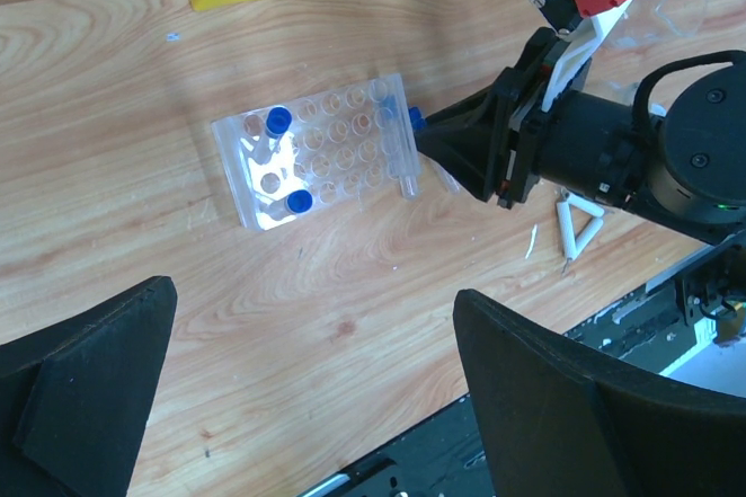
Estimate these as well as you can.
Query: From the camera's view, which side of the blue cap at 280,116 should I push, right or left, to slide it toward the small white triangle at 575,242?
Options: right | left
Result: left
Query: If a ripple spread out evenly in all directions from the camera, which object would it pass second, the small white triangle at 575,242 or the blue cap at 280,116?
Options: the small white triangle | the blue cap
Result: the small white triangle
Query: Would telling the robot to swing its gripper leftward in the camera frame send it away from it or toward it, with respect to the small white triangle at 575,242?
Options: away from it | toward it
Result: away from it
Query: If an ultrasonic sensor beside the lens pinged both, which echo would return first: the small white triangle at 575,242 or the blue cap at 280,116?
Options: the small white triangle | the blue cap
Result: the blue cap
